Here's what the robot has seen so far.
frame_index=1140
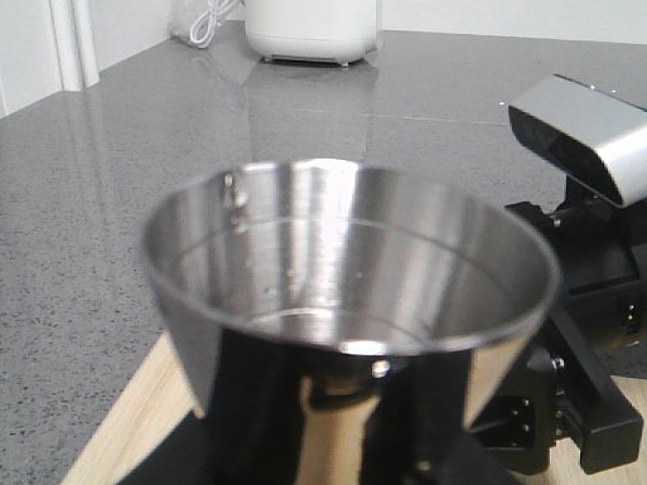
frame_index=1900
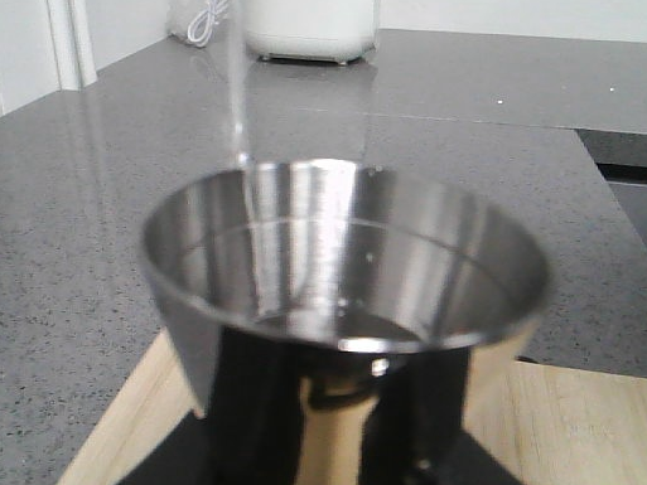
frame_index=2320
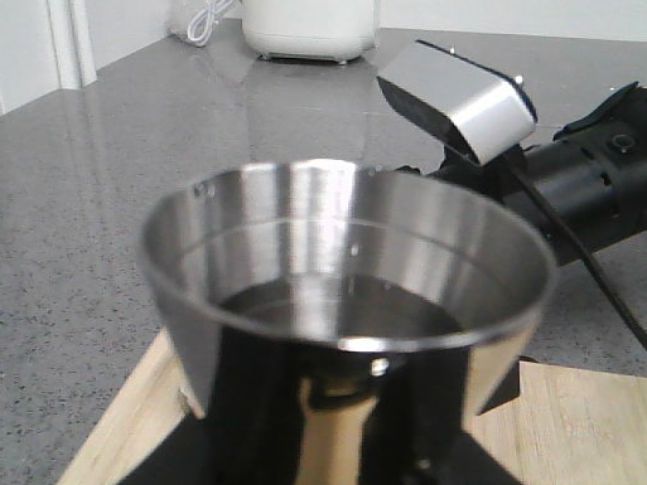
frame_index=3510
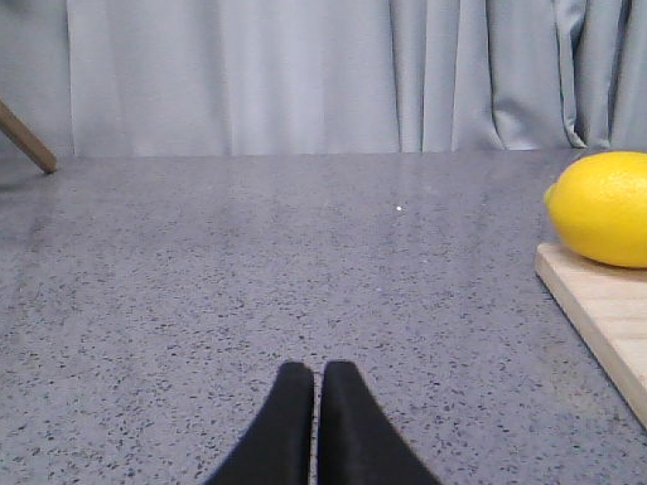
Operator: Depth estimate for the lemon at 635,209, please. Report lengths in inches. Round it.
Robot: Depth: 13 in.
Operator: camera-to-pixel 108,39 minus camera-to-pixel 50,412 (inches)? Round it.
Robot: Just about 15 in.
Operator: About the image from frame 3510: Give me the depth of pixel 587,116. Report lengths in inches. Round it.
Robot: The depth is 27 in.
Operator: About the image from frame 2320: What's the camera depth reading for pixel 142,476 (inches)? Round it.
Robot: Close to 3 in.
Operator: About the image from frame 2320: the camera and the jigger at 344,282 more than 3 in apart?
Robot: Yes
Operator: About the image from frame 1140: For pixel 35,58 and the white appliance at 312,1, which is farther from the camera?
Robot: The white appliance at 312,1 sits farther back.
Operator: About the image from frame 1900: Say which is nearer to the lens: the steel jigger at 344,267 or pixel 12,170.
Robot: The steel jigger at 344,267 is the nearer one.
